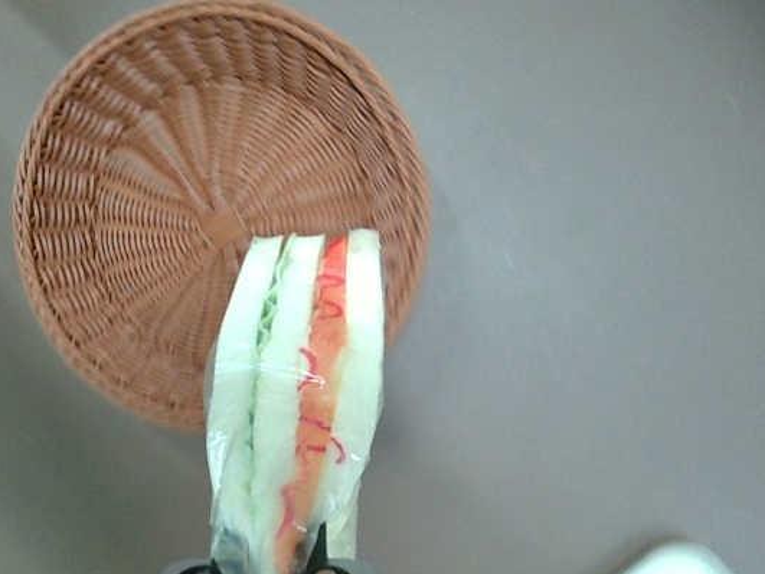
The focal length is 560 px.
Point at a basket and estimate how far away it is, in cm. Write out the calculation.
Location: (211, 126)
Edges: (26, 289), (401, 114)
Apparent size = sqrt((401 - 26)**2 + (289 - 114)**2) = 414 px
Real size ~ 29.0 cm
Distance from the camera = focal length * real size / apparent size = 560 * 29.0 / 414 = 39.2 cm
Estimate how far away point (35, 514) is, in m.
0.49
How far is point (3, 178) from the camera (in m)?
0.45
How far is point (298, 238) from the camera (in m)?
0.20
